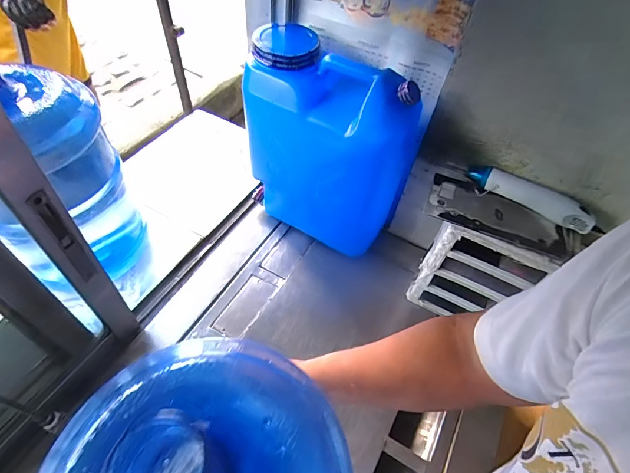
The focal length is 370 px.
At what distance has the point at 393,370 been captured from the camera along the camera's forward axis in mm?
420

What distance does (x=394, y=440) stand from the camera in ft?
2.146

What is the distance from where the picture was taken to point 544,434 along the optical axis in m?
0.237

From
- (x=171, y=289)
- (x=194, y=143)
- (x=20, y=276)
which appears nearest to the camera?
(x=20, y=276)

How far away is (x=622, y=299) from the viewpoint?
0.674ft

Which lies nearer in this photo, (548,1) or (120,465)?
(120,465)

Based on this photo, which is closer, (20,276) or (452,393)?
(452,393)

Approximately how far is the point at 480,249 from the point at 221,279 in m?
0.542

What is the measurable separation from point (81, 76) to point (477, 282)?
144.6cm

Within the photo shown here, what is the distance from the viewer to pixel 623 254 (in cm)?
21.5

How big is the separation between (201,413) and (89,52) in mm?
2549

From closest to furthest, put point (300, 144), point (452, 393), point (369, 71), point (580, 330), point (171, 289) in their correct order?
point (580, 330) → point (452, 393) → point (369, 71) → point (300, 144) → point (171, 289)

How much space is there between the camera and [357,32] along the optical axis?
0.701m

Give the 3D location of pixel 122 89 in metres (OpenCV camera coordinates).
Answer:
(-1.076, -0.821, 2.065)

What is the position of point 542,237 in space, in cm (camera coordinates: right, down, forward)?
(39.0, 0.2, 63.6)

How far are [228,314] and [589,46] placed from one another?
2.469ft

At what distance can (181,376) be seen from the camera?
0.322 m

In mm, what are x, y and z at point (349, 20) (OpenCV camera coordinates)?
(64, -406, 698)

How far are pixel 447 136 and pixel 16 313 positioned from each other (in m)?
0.756

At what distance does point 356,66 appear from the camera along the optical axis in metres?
0.616

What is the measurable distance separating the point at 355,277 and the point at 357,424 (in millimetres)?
325

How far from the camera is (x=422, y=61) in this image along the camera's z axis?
67.0cm

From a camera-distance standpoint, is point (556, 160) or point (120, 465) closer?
point (120, 465)
